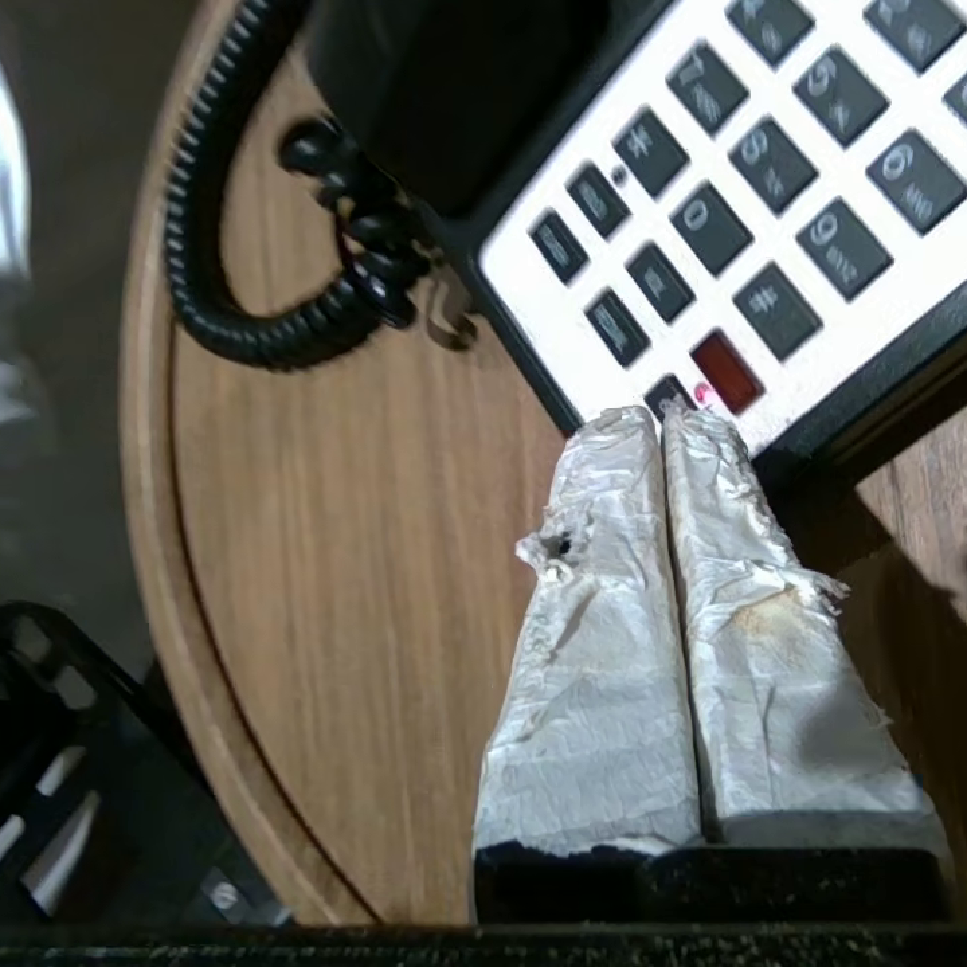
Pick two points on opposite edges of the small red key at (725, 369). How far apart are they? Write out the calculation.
Real size ≈ 1.5 cm
Edges: (704, 340), (750, 403)
Size in pixels = √((750 - 704)² + (403 - 340)²) = 78 px
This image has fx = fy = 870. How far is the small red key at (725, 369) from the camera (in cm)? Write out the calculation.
Depth = focal length × real size / size in pixels = 870 × 1.5 / 78 = 16.7 cm
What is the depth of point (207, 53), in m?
0.27
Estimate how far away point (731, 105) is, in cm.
15.3
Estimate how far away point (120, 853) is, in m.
0.44
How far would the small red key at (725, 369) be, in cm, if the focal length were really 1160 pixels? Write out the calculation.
Depth = focal length × real size / size in pixels = 1160 × 1.5 / 78 = 22.3 cm
